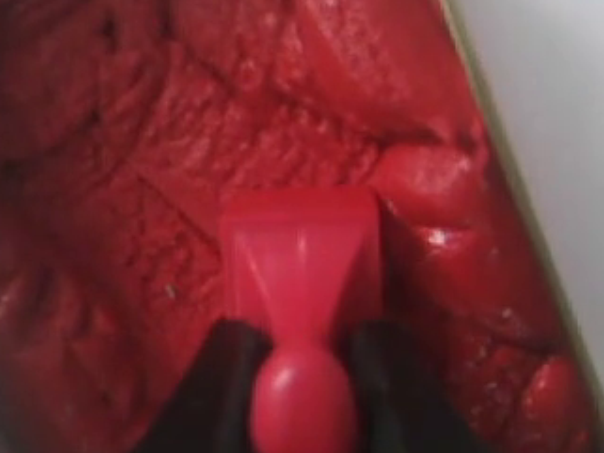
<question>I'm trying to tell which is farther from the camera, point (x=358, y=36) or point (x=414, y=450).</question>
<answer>point (x=358, y=36)</answer>
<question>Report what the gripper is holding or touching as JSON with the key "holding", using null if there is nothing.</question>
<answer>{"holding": "red tool with a flat, broad end"}</answer>
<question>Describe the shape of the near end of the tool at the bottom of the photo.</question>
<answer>rounded, like a bulb</answer>
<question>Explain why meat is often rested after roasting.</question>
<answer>Resting lets the juices settle through the meat, so less is lost when it is cut.</answer>
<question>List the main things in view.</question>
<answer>red tool, lumpy red material, dark gripper fingers, pale surface with a thin edge</answer>
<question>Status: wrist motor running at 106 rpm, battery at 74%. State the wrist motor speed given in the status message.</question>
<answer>106 rpm</answer>
